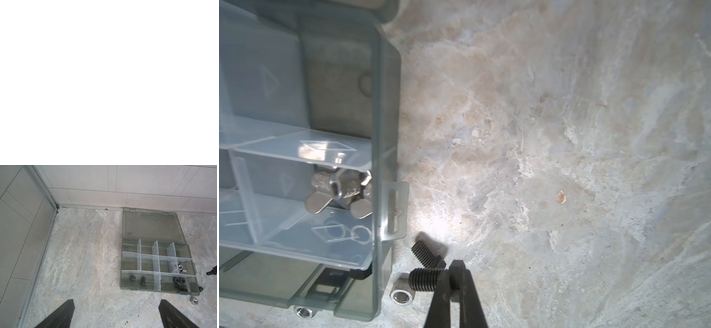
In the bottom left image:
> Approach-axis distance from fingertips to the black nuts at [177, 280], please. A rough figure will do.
About 23 centimeters.
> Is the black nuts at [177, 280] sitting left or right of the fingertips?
Right.
